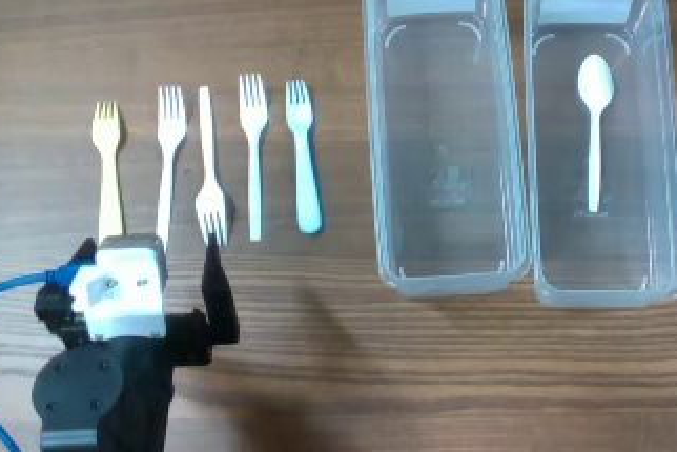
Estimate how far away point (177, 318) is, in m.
0.705
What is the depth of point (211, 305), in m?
0.735
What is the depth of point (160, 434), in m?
0.673
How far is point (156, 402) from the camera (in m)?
0.679
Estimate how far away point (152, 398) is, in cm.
67.8
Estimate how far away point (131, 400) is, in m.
0.613
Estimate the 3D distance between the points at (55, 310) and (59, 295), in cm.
1.4
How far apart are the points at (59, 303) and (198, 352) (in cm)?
10.7
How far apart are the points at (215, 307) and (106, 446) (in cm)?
16.4
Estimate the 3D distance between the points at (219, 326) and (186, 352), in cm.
3.2
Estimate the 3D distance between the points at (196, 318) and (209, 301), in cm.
2.6
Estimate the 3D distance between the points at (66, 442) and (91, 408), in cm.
2.4
